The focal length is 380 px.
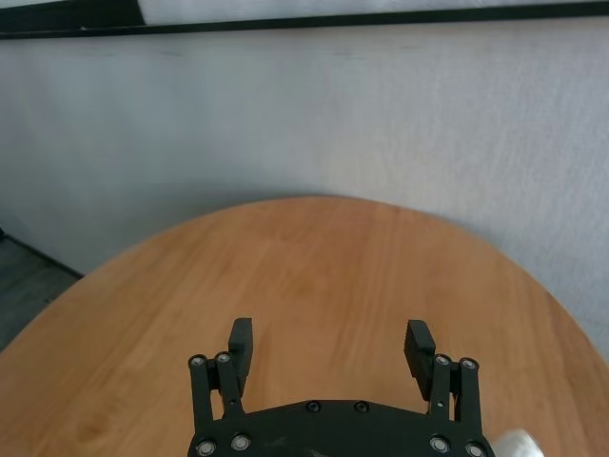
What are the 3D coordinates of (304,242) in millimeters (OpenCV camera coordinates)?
(-1, 15, 501)

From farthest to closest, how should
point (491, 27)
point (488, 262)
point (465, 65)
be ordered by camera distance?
1. point (488, 262)
2. point (465, 65)
3. point (491, 27)

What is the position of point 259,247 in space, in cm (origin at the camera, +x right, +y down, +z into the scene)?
(-6.1, 2.2, 50.6)

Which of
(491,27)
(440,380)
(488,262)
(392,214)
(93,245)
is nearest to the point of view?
(440,380)

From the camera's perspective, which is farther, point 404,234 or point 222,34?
point 222,34

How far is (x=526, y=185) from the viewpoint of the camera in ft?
1.400

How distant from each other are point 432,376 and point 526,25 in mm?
359

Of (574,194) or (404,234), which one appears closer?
(574,194)

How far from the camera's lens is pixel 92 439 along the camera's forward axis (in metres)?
0.319

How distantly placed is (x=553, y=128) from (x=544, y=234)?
134 mm

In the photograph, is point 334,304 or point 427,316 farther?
point 334,304

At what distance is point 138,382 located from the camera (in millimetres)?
359

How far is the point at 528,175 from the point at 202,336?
401 mm

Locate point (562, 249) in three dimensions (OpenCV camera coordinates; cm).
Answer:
(31.1, 2.3, 44.7)

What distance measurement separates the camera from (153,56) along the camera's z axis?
2.068 ft

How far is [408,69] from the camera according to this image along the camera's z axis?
422mm

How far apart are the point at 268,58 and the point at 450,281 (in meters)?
0.373

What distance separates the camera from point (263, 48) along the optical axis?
1.664ft

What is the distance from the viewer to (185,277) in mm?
474

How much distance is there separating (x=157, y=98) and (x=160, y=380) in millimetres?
525

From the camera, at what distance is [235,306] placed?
0.424m

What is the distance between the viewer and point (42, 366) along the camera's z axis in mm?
388

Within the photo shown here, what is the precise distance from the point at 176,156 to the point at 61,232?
3.346 feet
